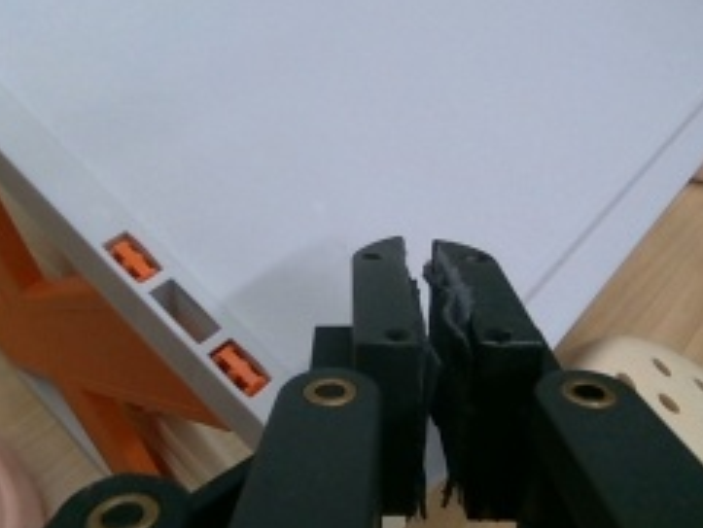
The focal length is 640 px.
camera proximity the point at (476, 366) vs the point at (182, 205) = The point at (476, 366).
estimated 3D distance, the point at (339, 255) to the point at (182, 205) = 31 mm.
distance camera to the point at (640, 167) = 156 mm.
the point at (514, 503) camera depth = 82 mm.
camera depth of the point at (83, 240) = 107 mm.
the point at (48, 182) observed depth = 111 mm.
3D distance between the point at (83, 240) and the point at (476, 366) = 69 mm.
